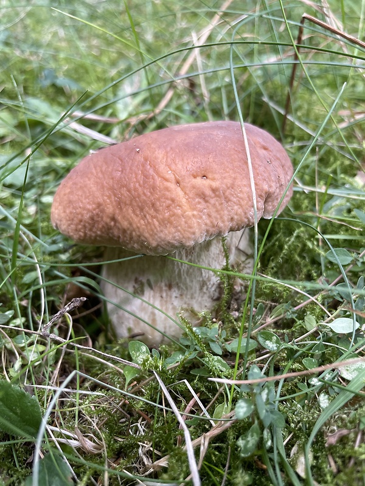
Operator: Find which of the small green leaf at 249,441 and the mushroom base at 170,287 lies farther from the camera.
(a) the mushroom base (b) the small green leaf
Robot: (a) the mushroom base
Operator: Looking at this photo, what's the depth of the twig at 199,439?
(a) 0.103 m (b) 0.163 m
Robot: (b) 0.163 m
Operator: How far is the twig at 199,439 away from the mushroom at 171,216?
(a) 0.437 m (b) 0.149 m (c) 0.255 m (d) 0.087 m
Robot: (d) 0.087 m
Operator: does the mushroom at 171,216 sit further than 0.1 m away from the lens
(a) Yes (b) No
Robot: (a) Yes
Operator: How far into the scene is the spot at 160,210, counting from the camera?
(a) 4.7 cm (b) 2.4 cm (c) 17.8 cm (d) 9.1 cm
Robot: (c) 17.8 cm
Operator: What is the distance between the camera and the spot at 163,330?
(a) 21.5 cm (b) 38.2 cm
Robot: (a) 21.5 cm
